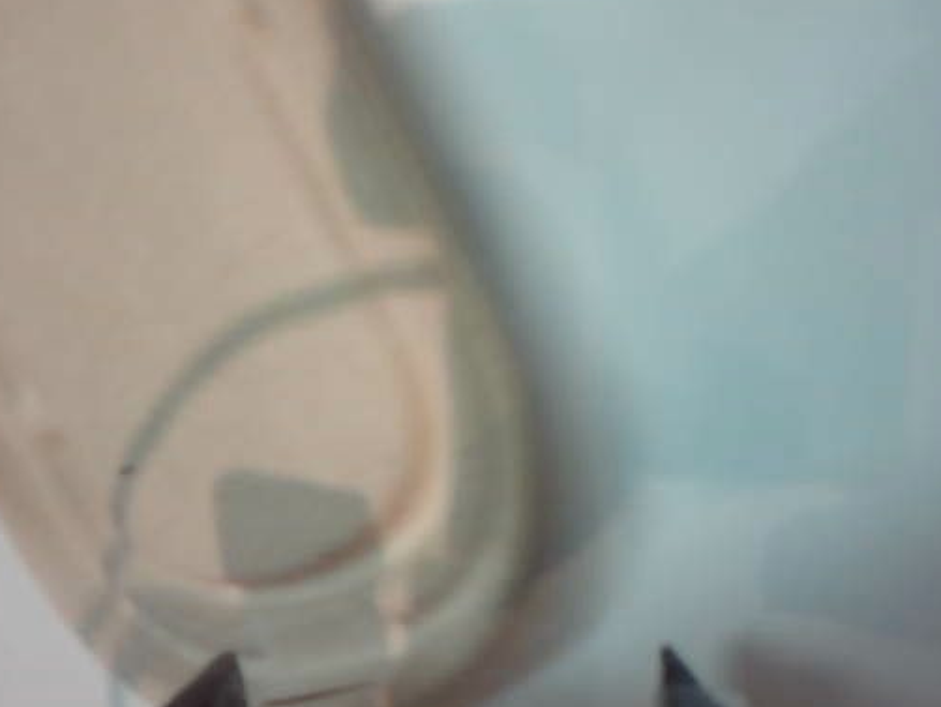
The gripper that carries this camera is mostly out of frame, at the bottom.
Prompt: How far does the hand need to go straight ahead to be even with the beige oblong lid (cm)?
Response: 5.7

Prompt: The beige oblong lid sideways from the fingers: how far (cm)?
Response: left: 4.3

